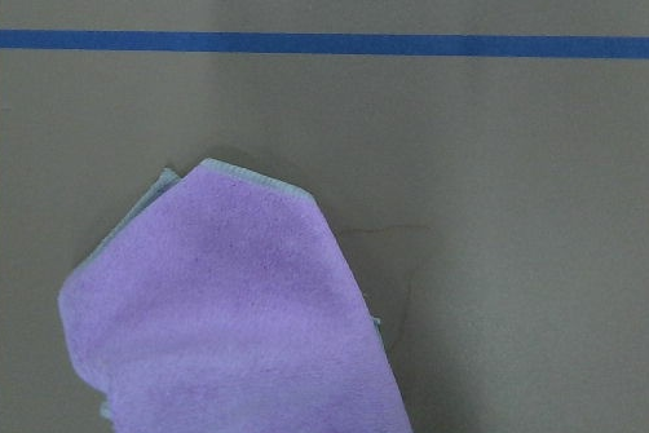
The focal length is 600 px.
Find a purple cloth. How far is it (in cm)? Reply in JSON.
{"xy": [220, 327], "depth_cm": 27.1}
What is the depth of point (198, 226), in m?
0.294
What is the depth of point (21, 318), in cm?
33.0
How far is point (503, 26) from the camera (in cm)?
28.8
